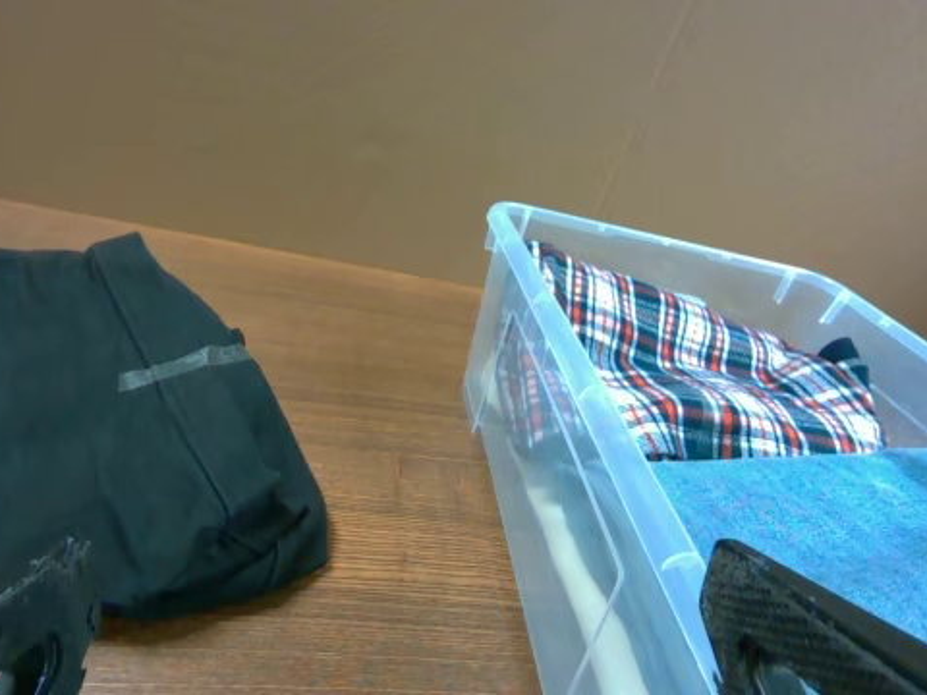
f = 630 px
After a quarter turn to the right, which edge would the container @ [611, 611] be closer to, the top or bottom?
bottom

If you ran np.fliplr on the photo, which side would the plaid cloth @ [723, 394] appear on, left or right?
left

